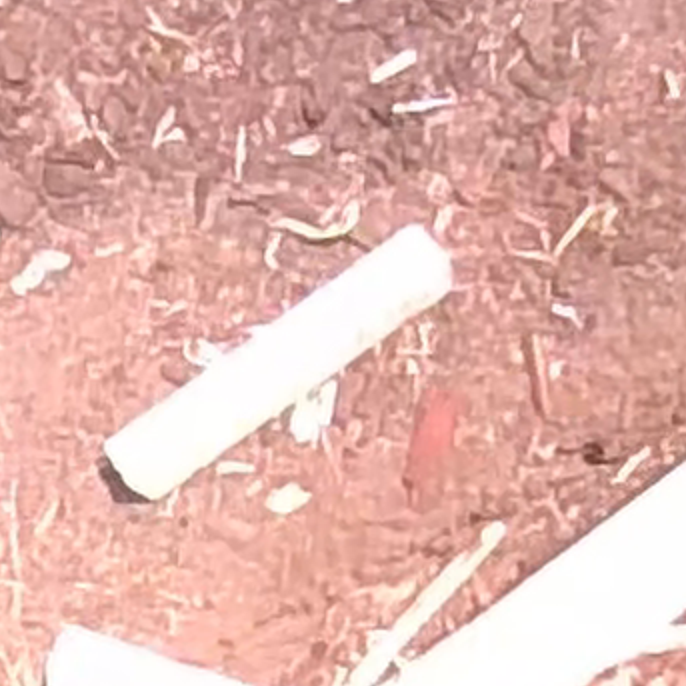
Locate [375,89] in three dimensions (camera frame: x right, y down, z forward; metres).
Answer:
(0.025, -0.204, 1.242)

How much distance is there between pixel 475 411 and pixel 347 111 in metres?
0.261

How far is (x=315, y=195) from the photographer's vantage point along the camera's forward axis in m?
1.233

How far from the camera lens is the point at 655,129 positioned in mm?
1230

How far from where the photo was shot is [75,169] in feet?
4.028

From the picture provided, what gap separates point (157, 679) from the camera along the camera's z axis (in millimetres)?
1232

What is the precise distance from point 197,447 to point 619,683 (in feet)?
1.380

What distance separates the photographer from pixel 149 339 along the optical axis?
121.9cm

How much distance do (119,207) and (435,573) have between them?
425 mm

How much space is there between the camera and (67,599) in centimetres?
122.1

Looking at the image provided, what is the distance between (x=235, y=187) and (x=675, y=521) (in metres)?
0.480

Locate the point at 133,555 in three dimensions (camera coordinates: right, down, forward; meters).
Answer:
(-0.167, 0.169, 1.226)

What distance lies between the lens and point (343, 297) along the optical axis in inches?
47.26

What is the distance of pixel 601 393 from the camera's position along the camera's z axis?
1.250 m

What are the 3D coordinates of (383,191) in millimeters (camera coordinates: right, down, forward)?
(31, -122, 1242)

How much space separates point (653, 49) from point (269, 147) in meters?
0.312

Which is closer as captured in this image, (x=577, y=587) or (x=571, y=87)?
(x=571, y=87)

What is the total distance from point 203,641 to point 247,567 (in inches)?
2.94

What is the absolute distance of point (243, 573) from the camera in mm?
1241
